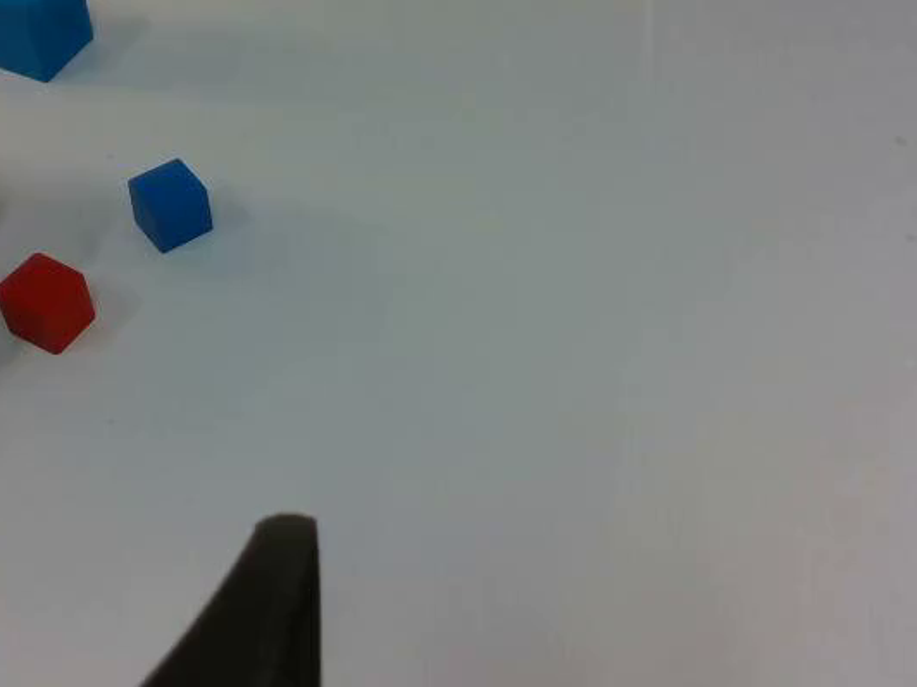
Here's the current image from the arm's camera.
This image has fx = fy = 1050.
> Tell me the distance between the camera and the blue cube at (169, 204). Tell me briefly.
Around 20 inches.
